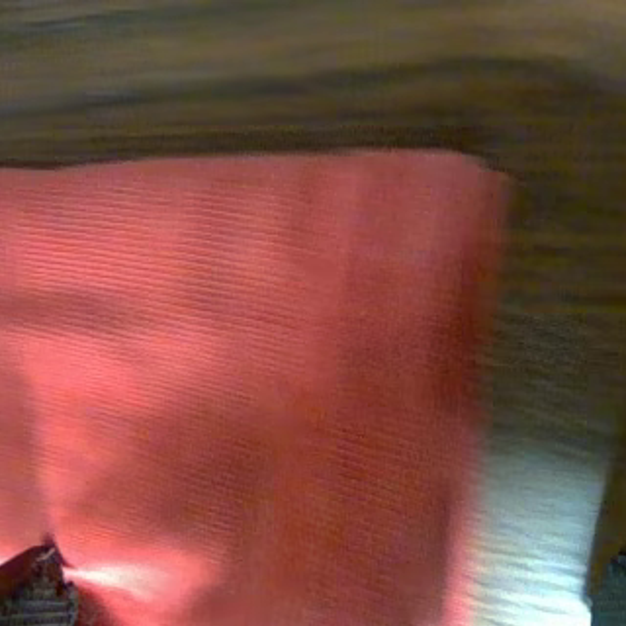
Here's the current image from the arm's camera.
Horizontal and vertical move so the jaws point at the fabric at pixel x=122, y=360 in meters? Roughly is fine.
0.03m to the left, 0.03m up

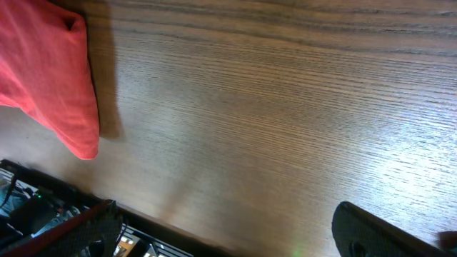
Horizontal and vertical move so the jaws point at the fabric at pixel x=46, y=88 in meters? Roughly is fine.
0.20m to the left, 0.01m up

